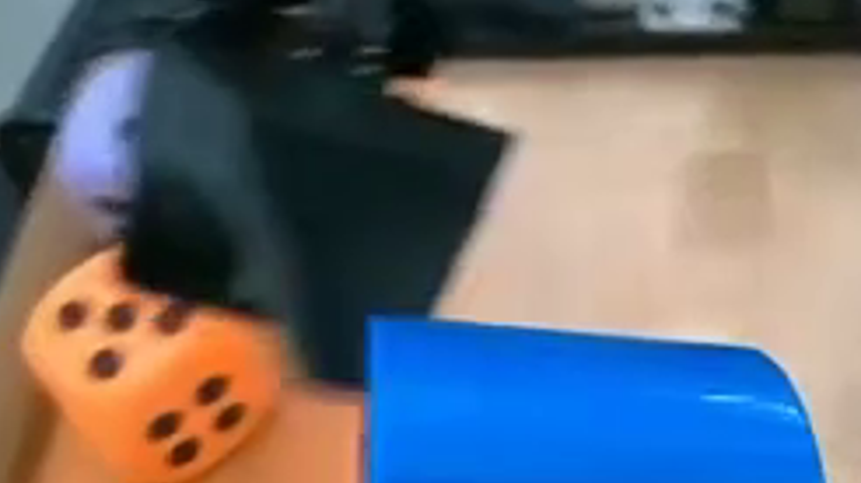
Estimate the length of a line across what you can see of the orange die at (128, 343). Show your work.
Real size: about 11.1 cm
Edge pixels: (60, 275), (238, 453)
Size in pixels = sqrt((238 - 60)^2 + (453 - 275)^2) = 252 px
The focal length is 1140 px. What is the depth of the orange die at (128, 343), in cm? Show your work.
Distance = focal length * real size / size in pixels = 1140 * 11.1 / 252 = 50.2 cm
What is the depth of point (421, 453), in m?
0.08
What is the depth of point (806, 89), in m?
0.58
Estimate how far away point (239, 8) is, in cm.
18.3
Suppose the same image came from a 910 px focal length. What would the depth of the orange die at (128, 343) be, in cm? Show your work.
Distance = focal length * real size / size in pixels = 910 * 11.1 / 252 = 40.1 cm
